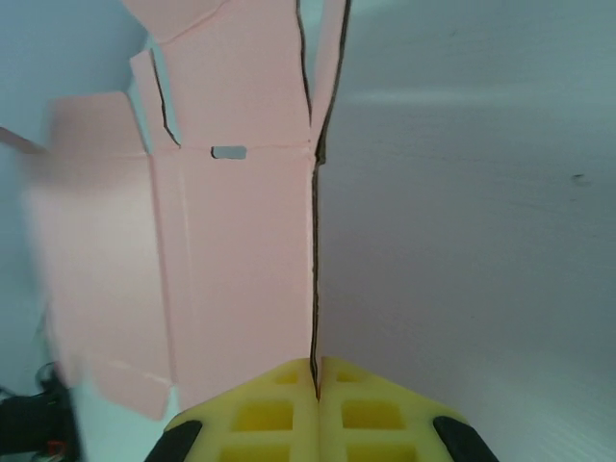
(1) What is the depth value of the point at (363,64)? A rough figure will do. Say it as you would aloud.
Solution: Twenty-two centimetres
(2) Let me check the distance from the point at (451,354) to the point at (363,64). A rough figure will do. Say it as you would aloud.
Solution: Sixteen centimetres
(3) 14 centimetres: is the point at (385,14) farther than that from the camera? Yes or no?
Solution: Yes
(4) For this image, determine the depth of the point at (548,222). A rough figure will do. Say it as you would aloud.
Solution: Thirteen centimetres
